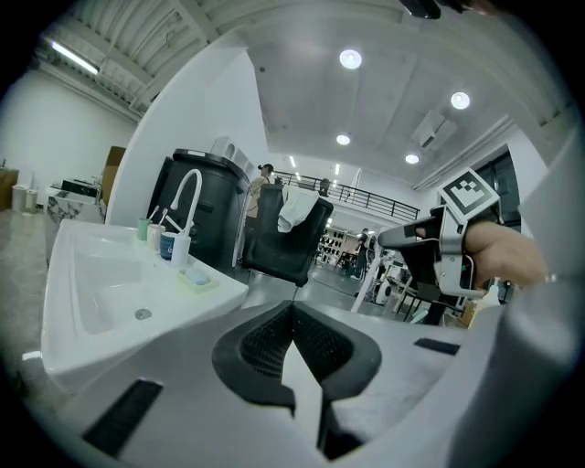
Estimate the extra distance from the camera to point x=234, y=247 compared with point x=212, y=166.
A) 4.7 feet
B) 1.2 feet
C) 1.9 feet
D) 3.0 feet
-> B
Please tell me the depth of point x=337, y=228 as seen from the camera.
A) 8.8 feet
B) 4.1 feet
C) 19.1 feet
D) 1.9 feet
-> C
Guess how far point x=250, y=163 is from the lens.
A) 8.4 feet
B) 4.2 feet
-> A
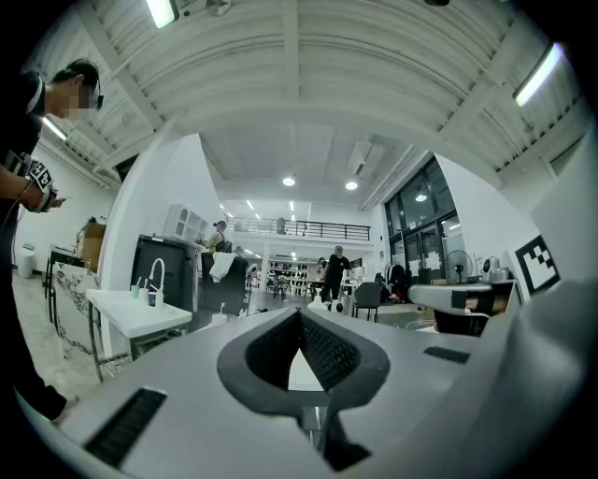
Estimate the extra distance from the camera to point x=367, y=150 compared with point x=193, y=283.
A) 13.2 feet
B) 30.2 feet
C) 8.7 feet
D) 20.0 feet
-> C
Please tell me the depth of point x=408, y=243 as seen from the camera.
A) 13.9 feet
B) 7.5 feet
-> A
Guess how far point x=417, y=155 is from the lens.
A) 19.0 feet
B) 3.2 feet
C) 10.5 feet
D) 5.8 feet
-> C
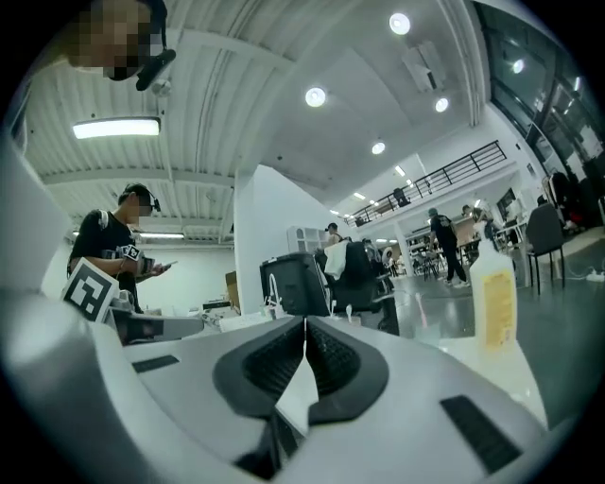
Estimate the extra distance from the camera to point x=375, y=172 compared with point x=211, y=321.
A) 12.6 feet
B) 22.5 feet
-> A
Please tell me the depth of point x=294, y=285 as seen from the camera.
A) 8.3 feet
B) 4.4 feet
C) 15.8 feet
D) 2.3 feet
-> B
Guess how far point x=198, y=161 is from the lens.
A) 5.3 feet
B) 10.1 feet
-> A
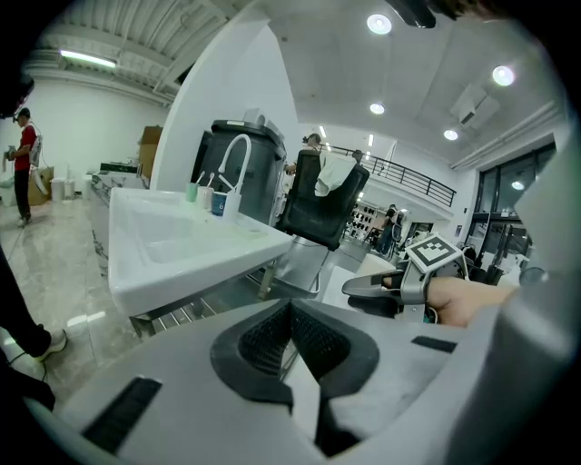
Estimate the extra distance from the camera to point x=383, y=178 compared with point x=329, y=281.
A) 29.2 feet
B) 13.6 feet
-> B
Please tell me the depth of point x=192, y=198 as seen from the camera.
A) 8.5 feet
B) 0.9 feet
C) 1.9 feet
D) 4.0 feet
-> C
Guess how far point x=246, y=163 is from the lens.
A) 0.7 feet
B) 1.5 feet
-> B
